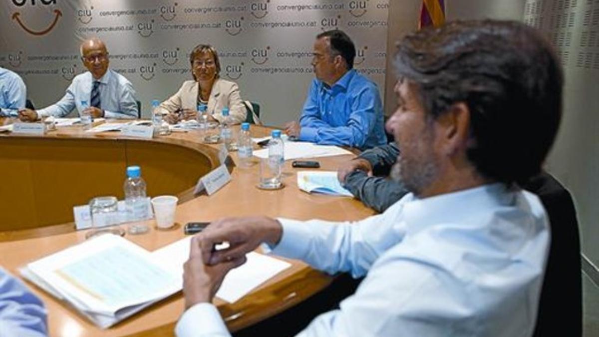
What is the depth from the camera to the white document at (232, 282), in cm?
121.2
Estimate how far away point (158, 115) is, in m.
3.205
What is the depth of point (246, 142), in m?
2.363
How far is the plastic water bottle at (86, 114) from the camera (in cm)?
346.1
